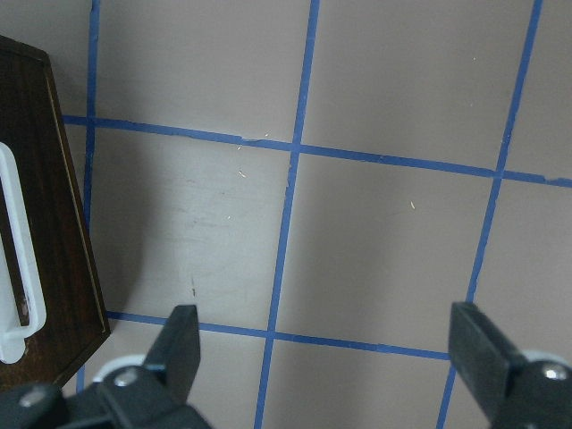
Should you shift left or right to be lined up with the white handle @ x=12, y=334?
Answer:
left
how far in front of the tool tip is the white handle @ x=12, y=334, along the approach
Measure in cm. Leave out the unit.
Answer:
16.4
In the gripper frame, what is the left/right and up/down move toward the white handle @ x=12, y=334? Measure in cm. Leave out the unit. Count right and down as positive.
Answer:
-24.8, 9.9
